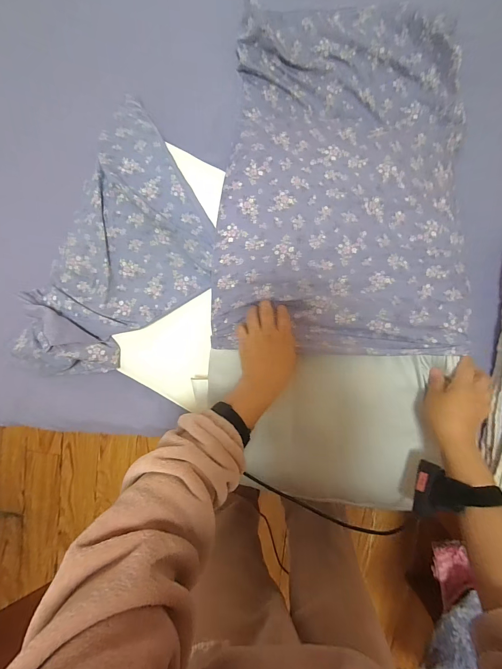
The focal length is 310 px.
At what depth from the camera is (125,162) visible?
57.4 centimetres

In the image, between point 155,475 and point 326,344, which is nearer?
point 155,475

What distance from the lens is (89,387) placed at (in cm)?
69.5

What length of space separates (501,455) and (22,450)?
59.46 inches

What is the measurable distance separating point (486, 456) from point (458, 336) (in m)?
0.271

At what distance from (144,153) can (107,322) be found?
31.6cm

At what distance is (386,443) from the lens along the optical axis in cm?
49.5

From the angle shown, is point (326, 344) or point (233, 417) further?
point (326, 344)

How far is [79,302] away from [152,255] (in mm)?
159

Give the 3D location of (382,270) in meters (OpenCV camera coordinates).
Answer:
(0.207, -0.101, 0.492)

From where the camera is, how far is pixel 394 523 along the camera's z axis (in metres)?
1.126

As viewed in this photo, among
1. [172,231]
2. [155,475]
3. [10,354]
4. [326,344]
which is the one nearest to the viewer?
[155,475]

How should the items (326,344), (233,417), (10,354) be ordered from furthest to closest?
(10,354) > (326,344) > (233,417)

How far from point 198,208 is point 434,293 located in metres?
0.420

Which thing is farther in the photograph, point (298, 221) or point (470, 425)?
point (298, 221)

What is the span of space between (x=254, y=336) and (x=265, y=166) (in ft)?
0.980

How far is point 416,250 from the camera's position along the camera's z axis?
0.497 metres

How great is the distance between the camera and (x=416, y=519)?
1.112 meters

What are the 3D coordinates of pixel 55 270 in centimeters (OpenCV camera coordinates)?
(-37.0, -12.3, 59.7)

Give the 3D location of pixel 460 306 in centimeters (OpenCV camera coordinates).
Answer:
(31.0, -4.2, 46.4)

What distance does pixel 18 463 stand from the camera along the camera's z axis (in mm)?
1237

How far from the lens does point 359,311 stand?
0.477 m

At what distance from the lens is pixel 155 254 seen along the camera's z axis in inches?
22.66
